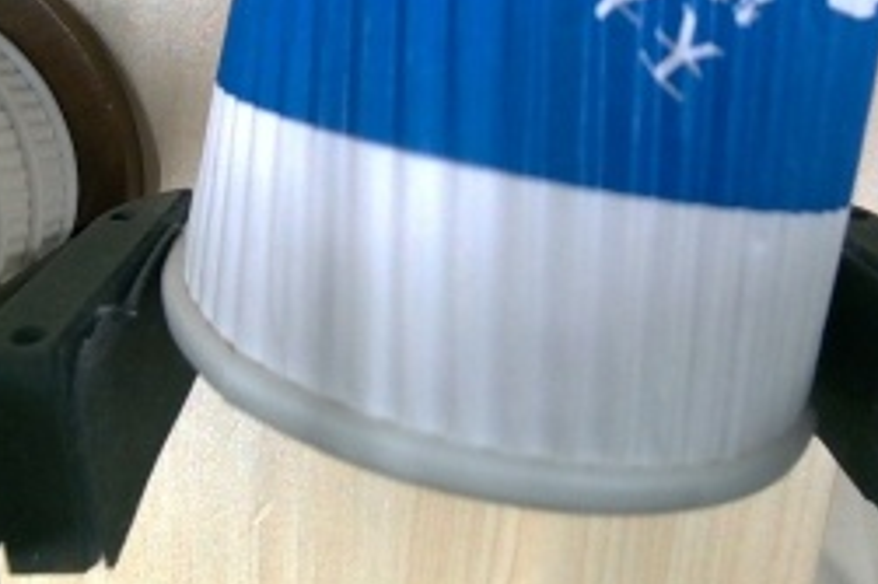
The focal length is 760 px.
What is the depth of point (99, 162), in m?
0.161
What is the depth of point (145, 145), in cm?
17.3
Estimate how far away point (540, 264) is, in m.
0.049
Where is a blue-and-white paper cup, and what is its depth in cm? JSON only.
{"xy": [501, 274], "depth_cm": 4.9}
